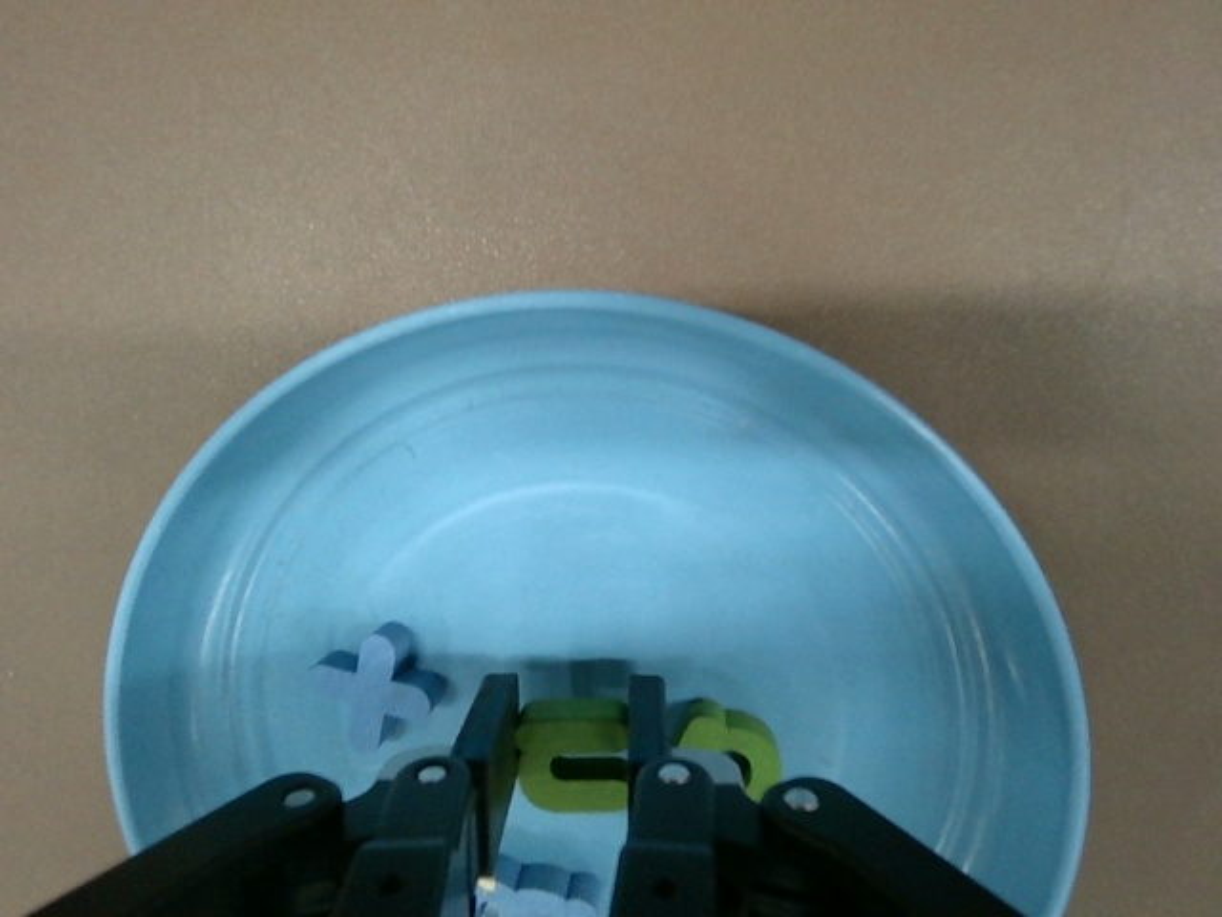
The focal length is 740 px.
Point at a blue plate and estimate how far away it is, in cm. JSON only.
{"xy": [541, 478], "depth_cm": 16.1}
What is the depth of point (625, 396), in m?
0.152
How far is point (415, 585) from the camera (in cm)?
16.8
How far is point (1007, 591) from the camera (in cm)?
13.8
